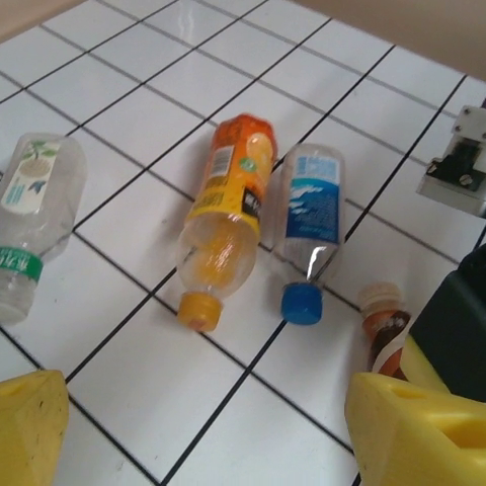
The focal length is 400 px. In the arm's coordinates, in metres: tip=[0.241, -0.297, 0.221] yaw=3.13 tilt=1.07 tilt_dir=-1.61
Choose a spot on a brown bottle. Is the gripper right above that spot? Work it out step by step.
Brown bottle: at (382, 324)
Where the gripper would land: (189, 474)
Gap right in the picture ≈ 0.138 m
Gap up in the picture ≈ 0.093 m
Picture right, in the arm's axes = (cos(yaw), sin(yaw)) = (cos(3.13), sin(3.13)) = (-1.000, 0.012)
Picture up, in the arm's axes = (-sin(yaw), cos(yaw)) = (-0.012, -1.000)
Move = gap right × picture right + gap up × picture up = 0.138 × (-1.000, 0.012) + 0.093 × (-0.012, -1.000) = (-0.139, -0.091) m
New position = tip + move = (0.241, -0.297) + (-0.139, -0.091) = (0.102, -0.388) m
Distance to move = √((-0.139)² + (-0.091)²) = 0.166 m
Lined up (within 0.02 m)? 0.166 ≥ 0.02, so no
